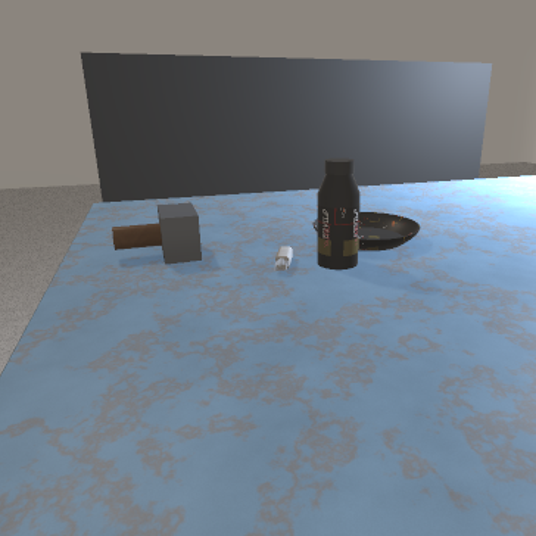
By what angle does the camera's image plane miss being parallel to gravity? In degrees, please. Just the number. 21
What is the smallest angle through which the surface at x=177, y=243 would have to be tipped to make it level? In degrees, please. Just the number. 90
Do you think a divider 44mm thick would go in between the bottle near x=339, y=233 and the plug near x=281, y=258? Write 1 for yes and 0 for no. 0
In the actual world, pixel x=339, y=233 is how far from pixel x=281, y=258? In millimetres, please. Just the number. 66
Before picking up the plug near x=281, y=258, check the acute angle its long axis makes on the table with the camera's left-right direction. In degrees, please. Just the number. 82
